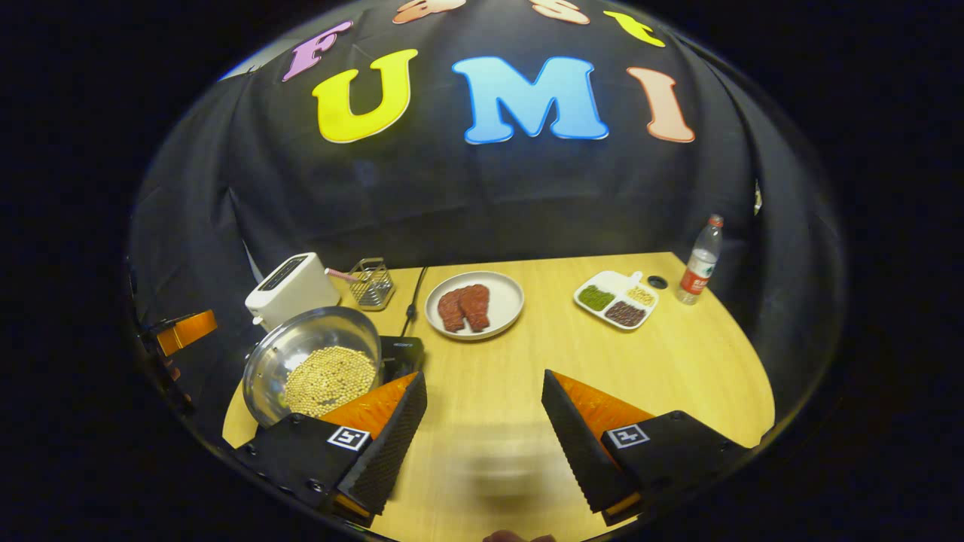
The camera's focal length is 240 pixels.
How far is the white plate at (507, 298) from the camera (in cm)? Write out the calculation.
Physical size ≈ 21.0 cm
Edges: (425, 305), (522, 305)
Size in the image = 522 − 425 = 97 px
Distance = focal length × physical size / size in the image = 240 × 21.0 / 97 = 52.0 cm
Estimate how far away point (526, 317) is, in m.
0.48
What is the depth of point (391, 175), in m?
0.56
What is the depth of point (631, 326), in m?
0.38
